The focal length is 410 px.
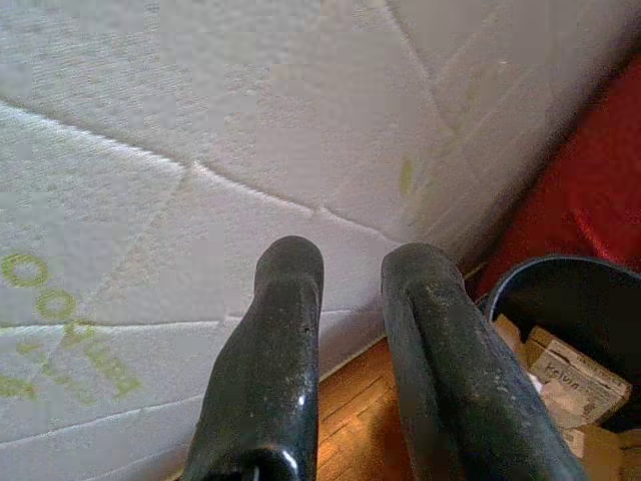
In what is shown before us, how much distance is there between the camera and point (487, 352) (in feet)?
0.198

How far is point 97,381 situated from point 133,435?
0.451 ft

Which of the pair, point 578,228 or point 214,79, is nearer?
point 214,79

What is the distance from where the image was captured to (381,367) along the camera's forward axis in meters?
0.686

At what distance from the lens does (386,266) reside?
9.6cm

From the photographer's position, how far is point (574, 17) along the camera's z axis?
1.065 feet

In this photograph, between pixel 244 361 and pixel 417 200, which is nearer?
pixel 244 361

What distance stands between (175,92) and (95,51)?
3.2cm

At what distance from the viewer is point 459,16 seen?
0.767 feet

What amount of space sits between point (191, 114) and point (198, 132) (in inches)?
0.40

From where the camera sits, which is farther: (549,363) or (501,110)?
(549,363)

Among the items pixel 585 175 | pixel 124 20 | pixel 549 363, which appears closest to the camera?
pixel 124 20

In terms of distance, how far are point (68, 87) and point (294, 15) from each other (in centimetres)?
9.1

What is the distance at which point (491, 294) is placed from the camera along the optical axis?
51.6 cm

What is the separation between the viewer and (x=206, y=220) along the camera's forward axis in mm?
226

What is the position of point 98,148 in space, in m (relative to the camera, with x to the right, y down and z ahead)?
(-0.087, -0.036, 0.159)

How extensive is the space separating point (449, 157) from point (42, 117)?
12.32 inches

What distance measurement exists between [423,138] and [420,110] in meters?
0.035

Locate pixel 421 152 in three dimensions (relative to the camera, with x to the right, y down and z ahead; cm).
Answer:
(8.0, -7.0, 32.6)

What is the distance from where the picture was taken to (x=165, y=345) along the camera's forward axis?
0.297m

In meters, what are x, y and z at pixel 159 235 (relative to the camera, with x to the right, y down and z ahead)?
(-0.084, -0.002, 0.213)

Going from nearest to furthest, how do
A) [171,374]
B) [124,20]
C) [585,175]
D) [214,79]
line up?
[124,20] < [214,79] < [171,374] < [585,175]

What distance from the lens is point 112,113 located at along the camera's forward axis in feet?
0.501
